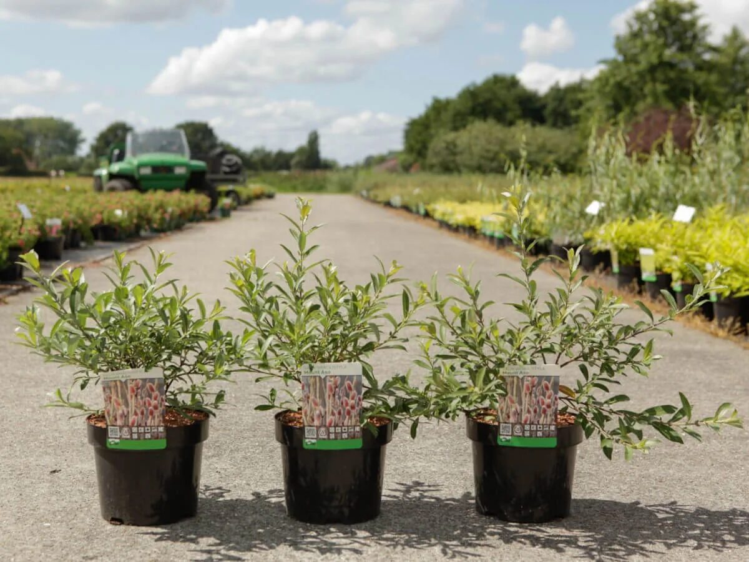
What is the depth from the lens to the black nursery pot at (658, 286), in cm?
922.7
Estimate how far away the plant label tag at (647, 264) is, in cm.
906.2
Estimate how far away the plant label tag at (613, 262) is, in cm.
1023.4
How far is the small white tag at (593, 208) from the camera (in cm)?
1171.9
